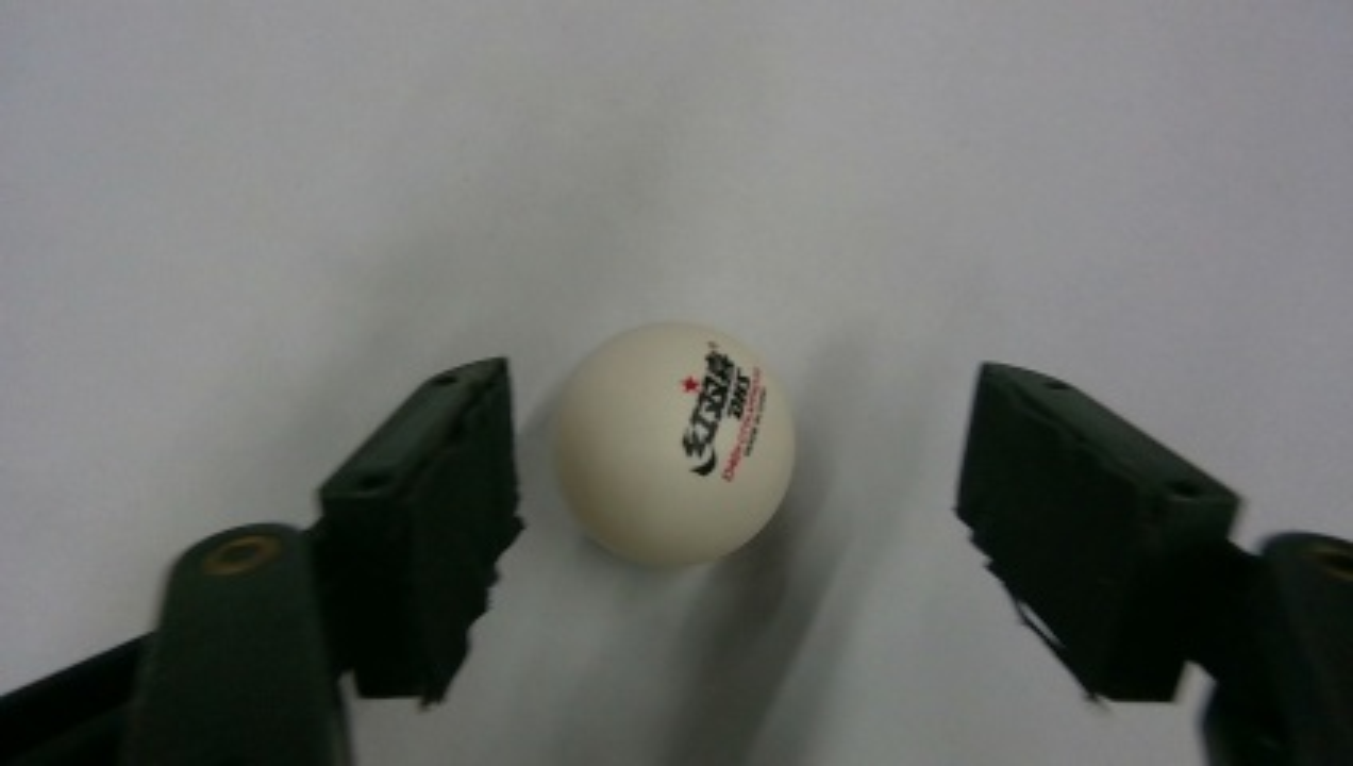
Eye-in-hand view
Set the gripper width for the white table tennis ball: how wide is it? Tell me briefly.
About 35 mm across.
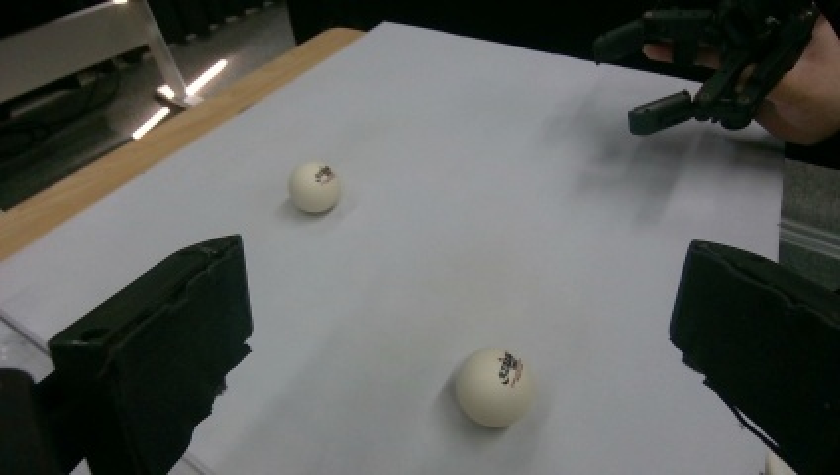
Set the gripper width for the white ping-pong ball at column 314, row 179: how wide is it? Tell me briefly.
About 37 mm across.
